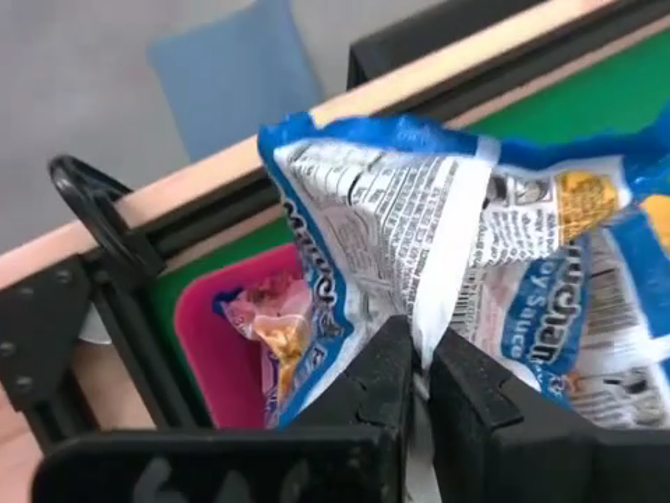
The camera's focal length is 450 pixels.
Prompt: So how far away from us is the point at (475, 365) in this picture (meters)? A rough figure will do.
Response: 0.08 meters.

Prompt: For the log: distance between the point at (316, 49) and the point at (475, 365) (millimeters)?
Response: 1179 millimeters.

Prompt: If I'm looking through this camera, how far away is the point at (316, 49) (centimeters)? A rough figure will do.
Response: 113 centimeters.

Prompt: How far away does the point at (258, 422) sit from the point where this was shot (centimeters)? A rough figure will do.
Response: 21 centimeters.

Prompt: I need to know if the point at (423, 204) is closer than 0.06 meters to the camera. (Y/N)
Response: N.

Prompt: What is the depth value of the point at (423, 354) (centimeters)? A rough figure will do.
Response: 9 centimeters.

